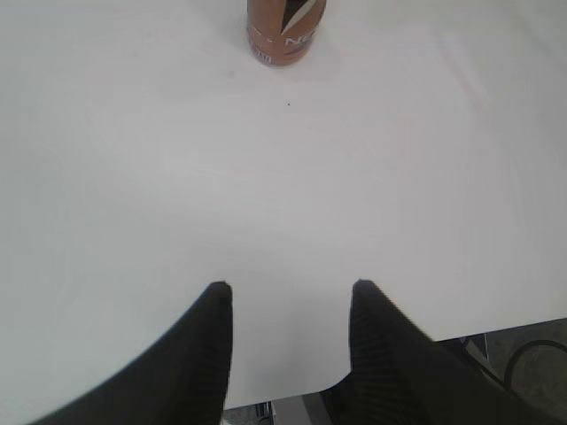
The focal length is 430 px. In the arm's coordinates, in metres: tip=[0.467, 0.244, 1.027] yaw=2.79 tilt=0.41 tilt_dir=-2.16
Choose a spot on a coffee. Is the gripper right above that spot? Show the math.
Coffee: at (285, 30)
Spot straight below the gripper: (257, 242)
Error right in the picture ~ 0.016 m
Error up in the picture ~ 0.155 m
Picture right, in the arm's axes = (cos(yaw), sin(yaw)) = (cos(2.79), sin(2.79)) = (-0.939, 0.344)
Picture up, in the arm's axes = (-sin(yaw), cos(yaw)) = (-0.344, -0.939)
Move = error right * picture right + error up * picture up = 0.016 * (-0.939, 0.344) + 0.155 * (-0.344, -0.939) = (-0.068, -0.140) m
Target = tip + move = (0.467, 0.244) + (-0.068, -0.140) = (0.399, 0.104) m
Length of the move = sqrt((-0.068)**2 + (-0.140)**2) = 0.156 m
Lined up (within 0.02 m)? 0.156 >= 0.02, so no
